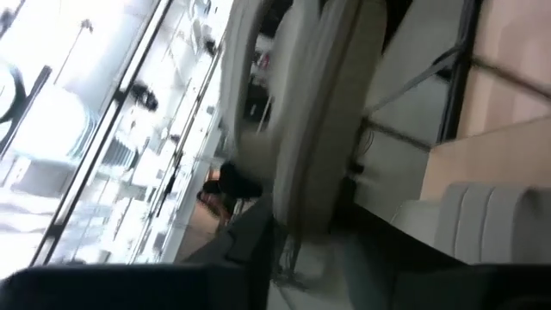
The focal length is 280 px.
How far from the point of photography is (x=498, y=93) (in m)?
0.420

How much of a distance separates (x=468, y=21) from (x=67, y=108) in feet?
9.099

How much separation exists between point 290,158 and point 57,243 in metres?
2.986

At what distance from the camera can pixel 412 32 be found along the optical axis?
2720mm

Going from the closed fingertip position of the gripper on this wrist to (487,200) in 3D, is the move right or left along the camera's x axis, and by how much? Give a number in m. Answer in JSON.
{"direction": "right", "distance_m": 0.187}

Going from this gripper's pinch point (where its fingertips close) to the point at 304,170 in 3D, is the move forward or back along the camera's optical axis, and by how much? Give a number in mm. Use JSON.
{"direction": "back", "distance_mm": 26}

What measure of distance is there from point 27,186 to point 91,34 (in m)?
1.569

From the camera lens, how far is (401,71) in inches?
104.71

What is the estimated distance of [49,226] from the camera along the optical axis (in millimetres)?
2259

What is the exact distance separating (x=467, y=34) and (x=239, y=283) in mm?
646

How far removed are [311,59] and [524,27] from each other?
52.7 cm

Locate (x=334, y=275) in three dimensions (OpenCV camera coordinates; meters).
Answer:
(0.526, 1.093, 2.588)

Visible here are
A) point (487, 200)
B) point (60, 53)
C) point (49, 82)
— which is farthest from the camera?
point (60, 53)

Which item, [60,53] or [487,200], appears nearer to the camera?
[487,200]

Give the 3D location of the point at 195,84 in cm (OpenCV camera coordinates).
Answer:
(-125.8, -110.5, 422.4)

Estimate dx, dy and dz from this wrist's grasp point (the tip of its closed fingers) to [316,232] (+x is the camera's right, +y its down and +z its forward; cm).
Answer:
(0.2, 0.5, -1.9)

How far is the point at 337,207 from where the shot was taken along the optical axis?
9.2 centimetres

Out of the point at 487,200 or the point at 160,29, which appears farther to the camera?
the point at 160,29

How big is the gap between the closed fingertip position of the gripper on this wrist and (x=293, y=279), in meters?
3.342

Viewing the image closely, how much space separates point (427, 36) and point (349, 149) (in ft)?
9.396

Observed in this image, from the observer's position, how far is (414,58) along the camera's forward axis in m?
2.499

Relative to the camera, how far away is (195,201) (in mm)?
4238

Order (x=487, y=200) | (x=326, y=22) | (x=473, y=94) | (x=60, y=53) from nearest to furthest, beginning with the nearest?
(x=326, y=22), (x=487, y=200), (x=473, y=94), (x=60, y=53)

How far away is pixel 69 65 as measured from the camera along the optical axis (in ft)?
8.669

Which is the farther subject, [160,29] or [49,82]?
[160,29]

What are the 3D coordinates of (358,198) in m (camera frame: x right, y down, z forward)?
(0.769, 0.389, 2.660)

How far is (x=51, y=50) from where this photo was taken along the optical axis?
2.433 meters
